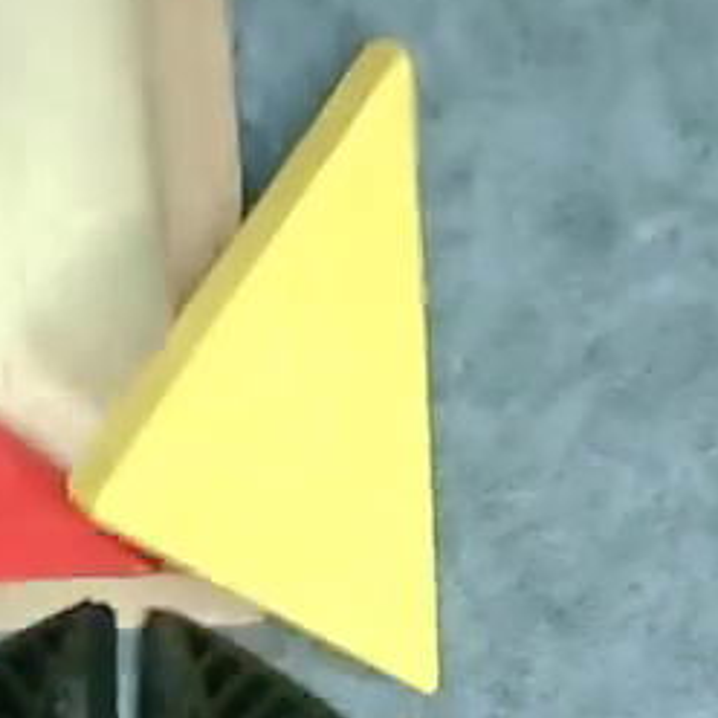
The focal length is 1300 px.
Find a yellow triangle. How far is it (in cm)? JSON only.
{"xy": [264, 453], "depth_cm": 17.1}
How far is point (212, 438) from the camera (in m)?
0.168
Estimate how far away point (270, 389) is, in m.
0.168
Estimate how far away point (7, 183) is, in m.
0.170
